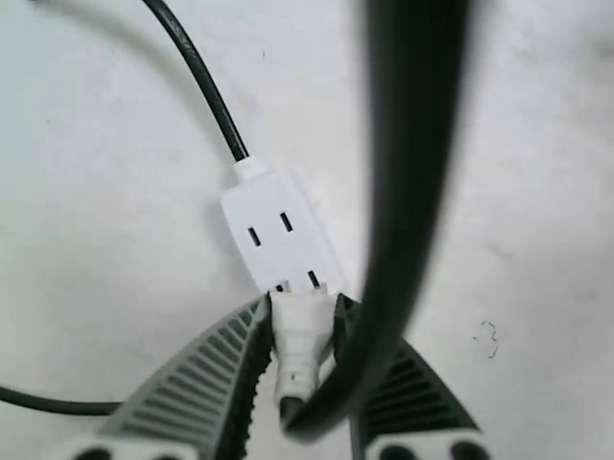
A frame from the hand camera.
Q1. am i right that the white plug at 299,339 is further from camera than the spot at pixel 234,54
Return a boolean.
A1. false

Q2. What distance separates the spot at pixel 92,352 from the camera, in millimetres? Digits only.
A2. 166

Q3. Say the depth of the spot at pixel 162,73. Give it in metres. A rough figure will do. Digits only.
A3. 0.14

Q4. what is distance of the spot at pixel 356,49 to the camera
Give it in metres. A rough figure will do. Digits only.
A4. 0.13

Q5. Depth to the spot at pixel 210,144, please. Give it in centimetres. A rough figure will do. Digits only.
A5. 14

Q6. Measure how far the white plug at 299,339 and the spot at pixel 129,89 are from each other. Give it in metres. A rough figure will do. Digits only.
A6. 0.09

